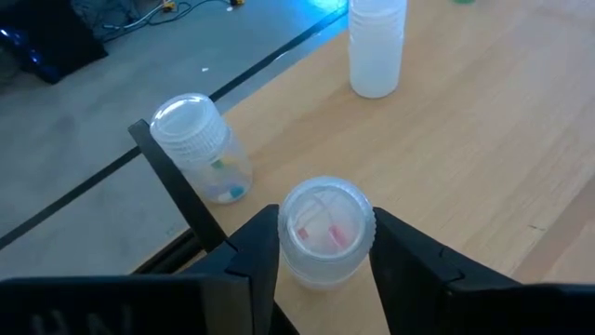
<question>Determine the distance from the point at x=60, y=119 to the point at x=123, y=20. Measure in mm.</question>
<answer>around 977 millimeters</answer>
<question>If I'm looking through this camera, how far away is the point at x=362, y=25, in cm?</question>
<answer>around 16.9 centimeters</answer>
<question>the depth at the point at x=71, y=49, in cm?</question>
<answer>around 215.6 centimeters</answer>
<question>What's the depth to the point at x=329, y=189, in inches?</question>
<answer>around 4.1 inches</answer>
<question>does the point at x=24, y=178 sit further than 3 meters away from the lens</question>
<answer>no</answer>
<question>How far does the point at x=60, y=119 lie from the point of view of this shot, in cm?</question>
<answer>around 185.9 centimeters</answer>
